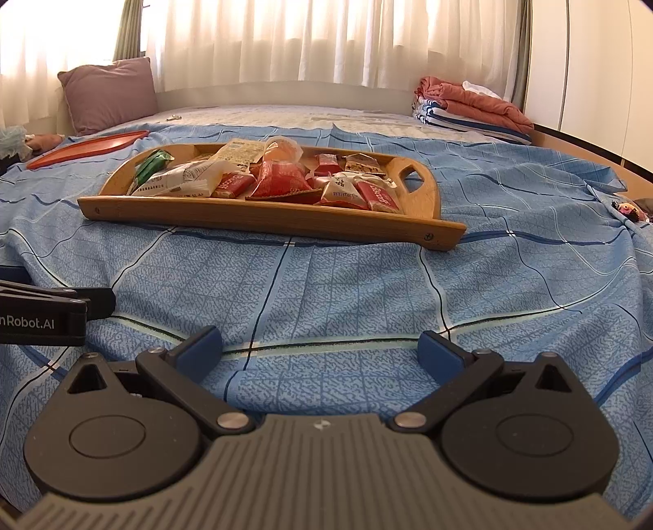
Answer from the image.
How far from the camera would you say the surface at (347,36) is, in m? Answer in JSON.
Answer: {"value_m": 1.31}
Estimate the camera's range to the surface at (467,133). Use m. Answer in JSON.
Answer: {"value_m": 1.12}
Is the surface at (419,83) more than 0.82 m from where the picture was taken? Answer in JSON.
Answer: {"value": true}
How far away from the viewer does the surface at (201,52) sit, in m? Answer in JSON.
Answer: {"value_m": 1.36}
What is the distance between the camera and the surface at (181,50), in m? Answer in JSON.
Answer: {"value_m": 1.34}
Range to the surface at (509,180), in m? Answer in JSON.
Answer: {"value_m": 0.46}
